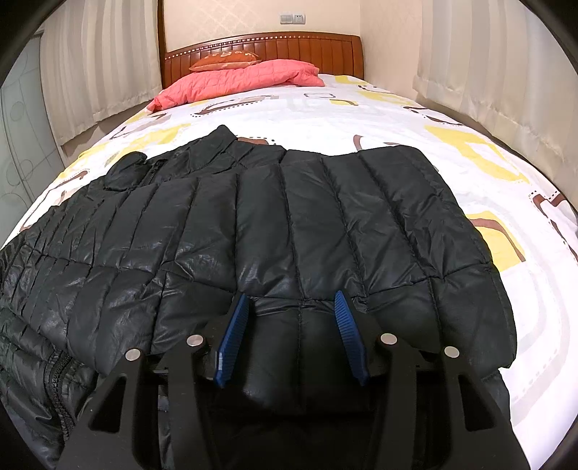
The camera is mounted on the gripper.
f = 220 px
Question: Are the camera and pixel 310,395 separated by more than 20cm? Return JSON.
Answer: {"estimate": false}

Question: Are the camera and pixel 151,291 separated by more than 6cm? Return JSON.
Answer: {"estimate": true}

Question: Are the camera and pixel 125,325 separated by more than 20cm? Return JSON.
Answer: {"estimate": false}

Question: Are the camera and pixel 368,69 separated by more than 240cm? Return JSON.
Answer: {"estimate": false}

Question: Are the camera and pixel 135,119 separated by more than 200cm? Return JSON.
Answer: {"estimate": false}

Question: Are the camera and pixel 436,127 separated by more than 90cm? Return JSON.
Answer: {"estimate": false}

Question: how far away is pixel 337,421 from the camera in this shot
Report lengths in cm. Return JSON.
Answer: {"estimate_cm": 7.4}

